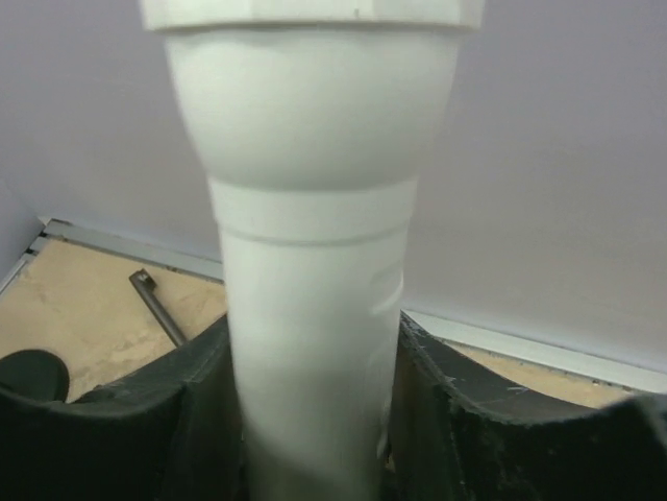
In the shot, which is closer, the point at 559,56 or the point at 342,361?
the point at 342,361

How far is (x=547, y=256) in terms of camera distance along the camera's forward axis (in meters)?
0.342

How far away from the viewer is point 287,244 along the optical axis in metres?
0.069

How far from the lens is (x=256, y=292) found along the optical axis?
75mm

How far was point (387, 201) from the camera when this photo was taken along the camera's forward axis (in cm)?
7.0

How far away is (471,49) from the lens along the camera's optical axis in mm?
234

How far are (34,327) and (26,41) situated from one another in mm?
322

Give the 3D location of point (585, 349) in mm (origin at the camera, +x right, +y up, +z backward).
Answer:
(235, -92, -429)

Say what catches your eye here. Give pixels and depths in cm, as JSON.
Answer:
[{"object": "white microphone", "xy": [315, 262], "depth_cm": 7.0}]

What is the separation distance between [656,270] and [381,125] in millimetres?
336

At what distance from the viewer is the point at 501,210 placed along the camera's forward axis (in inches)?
12.59

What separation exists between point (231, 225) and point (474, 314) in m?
0.411

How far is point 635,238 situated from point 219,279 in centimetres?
40.5

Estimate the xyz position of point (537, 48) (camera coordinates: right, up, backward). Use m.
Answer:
(0.098, 0.098, -0.222)

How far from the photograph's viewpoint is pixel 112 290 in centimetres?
53.1

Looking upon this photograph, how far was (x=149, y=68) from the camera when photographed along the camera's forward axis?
13.00 inches

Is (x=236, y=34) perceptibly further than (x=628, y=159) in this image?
No
